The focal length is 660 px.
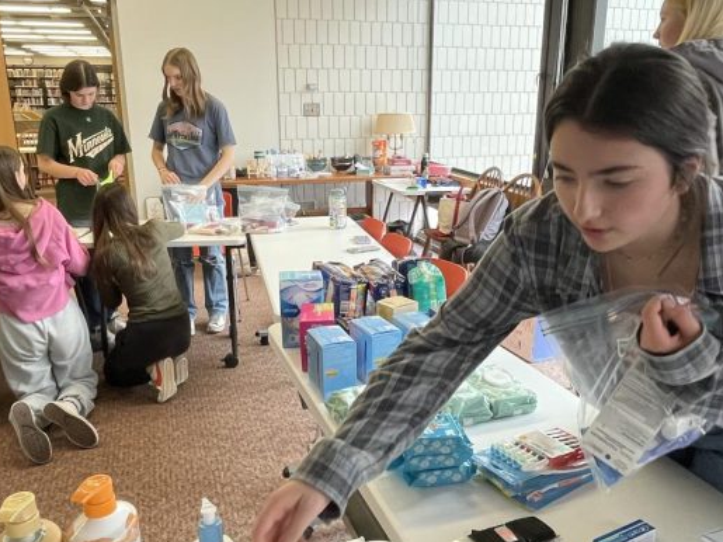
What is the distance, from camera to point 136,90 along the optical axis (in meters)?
6.04

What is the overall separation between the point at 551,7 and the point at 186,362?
330cm

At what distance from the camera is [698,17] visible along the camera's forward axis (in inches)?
85.0

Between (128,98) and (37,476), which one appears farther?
(128,98)

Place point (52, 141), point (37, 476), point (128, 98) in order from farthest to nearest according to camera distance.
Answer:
point (128, 98)
point (52, 141)
point (37, 476)

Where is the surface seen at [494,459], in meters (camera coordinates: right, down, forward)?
(0.24, 0.35, 1.19)

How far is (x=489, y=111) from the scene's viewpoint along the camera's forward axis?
7113 mm

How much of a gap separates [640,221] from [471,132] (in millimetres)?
6428

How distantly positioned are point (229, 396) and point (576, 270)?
2.53 meters

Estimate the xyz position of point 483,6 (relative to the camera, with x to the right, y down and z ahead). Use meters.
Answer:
(1.22, -2.61, 6.77)

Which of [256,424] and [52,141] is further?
[52,141]

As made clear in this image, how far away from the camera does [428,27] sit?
6.73 metres

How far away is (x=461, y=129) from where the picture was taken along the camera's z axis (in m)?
7.09

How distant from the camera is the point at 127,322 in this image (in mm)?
3251

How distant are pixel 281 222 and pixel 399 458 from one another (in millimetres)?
2700

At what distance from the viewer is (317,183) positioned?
21.1 feet

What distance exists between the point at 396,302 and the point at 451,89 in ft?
18.1

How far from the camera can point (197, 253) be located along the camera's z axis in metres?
4.18

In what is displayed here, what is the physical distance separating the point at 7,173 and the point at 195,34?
373 centimetres

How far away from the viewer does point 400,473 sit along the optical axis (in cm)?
119

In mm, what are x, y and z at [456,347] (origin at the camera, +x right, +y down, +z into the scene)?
(152, 123, 1045)

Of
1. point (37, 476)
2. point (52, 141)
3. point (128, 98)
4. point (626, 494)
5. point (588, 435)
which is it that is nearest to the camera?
point (588, 435)

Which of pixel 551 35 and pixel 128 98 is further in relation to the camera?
pixel 128 98
